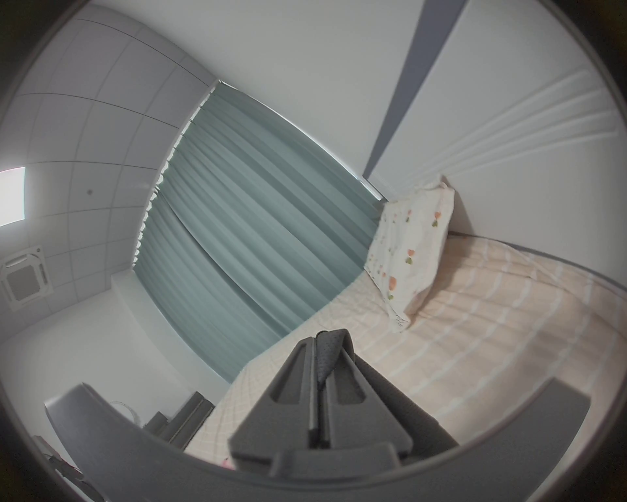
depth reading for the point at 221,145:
1.5 m
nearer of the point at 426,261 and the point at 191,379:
the point at 426,261
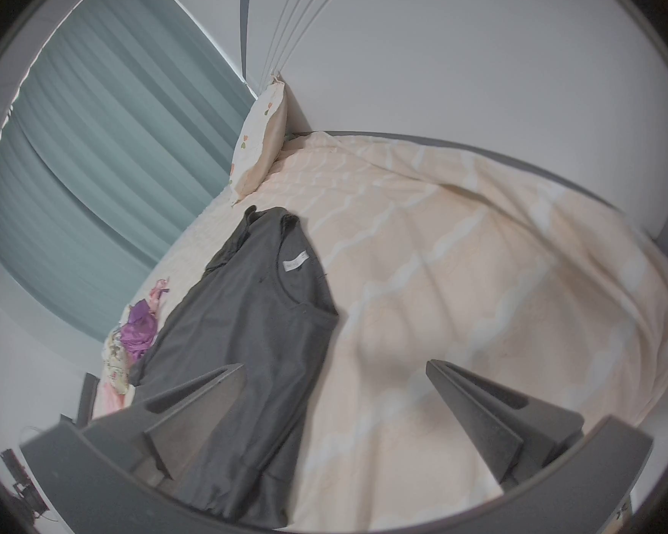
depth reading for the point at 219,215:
0.7 m
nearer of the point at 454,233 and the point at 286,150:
the point at 454,233
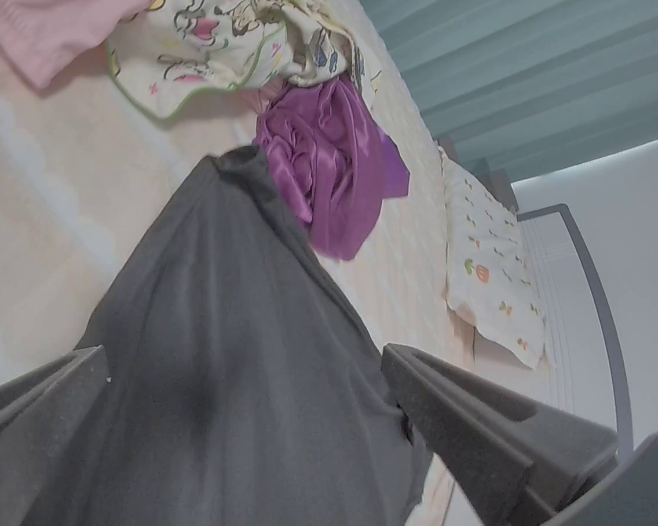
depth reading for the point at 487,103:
1.2 m
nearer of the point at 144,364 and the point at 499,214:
the point at 144,364
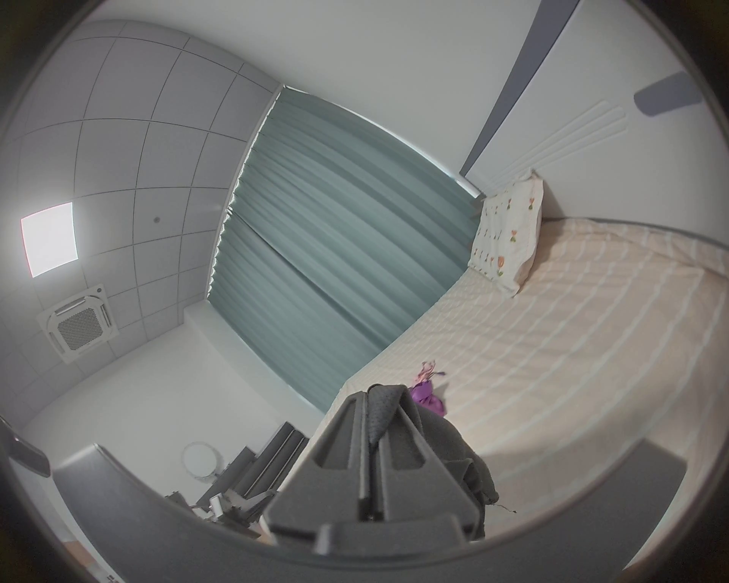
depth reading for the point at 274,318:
2.4 m
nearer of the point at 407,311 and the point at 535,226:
the point at 535,226
